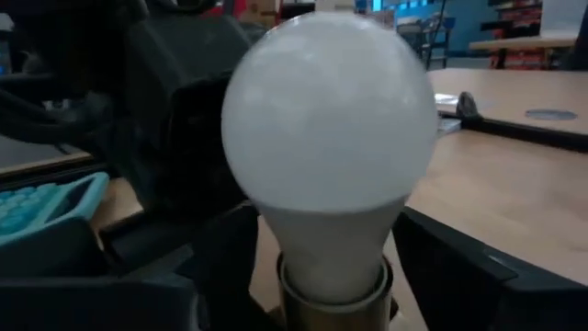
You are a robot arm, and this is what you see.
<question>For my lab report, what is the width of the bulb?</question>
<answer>47 millimetres.</answer>
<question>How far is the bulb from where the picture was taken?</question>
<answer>61 millimetres.</answer>
